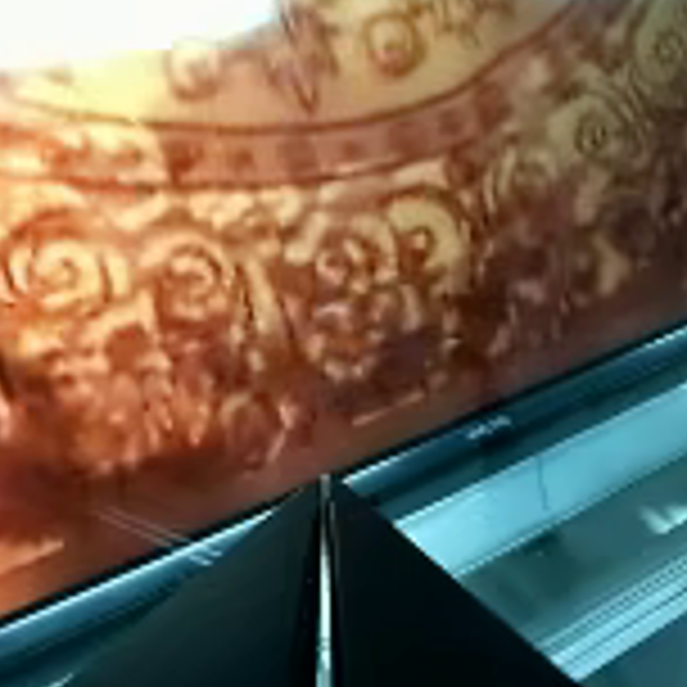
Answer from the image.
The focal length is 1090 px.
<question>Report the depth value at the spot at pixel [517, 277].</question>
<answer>57.9cm</answer>
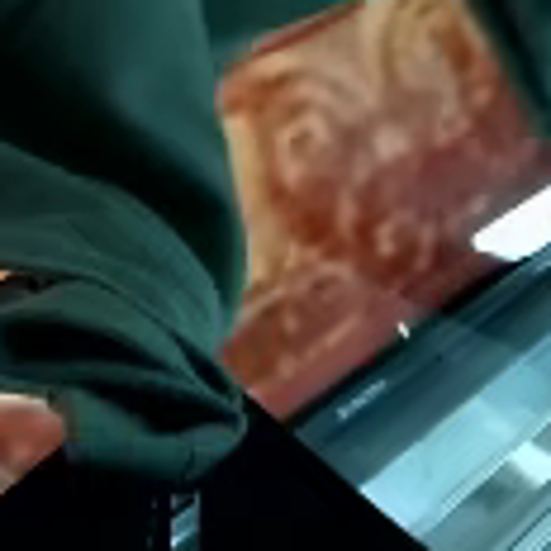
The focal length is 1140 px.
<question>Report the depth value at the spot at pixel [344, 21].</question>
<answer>39.5cm</answer>
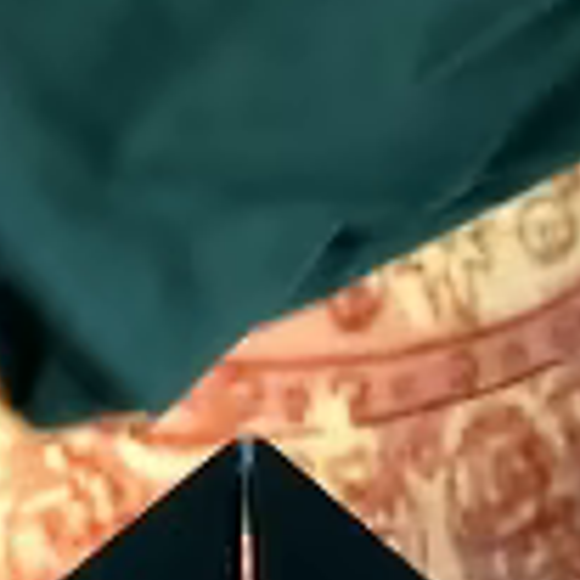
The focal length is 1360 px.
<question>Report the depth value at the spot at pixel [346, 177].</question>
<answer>53.9cm</answer>
